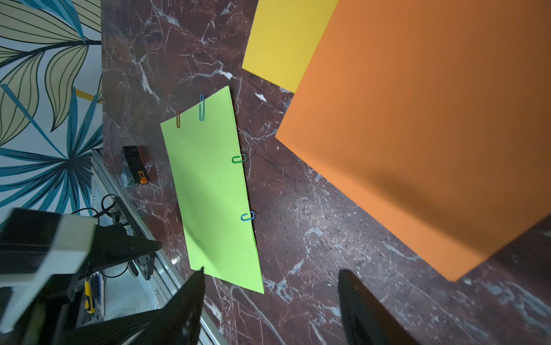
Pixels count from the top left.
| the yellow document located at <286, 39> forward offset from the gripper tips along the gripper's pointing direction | 12.2cm |
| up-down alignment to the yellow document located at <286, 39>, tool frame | 10.6cm up |
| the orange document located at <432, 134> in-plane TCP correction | 9.2cm right and 5.5cm up |
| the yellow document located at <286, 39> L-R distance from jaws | 1.1cm right |
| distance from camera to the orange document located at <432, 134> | 11.1cm |
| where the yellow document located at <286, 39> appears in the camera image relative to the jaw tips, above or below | above |
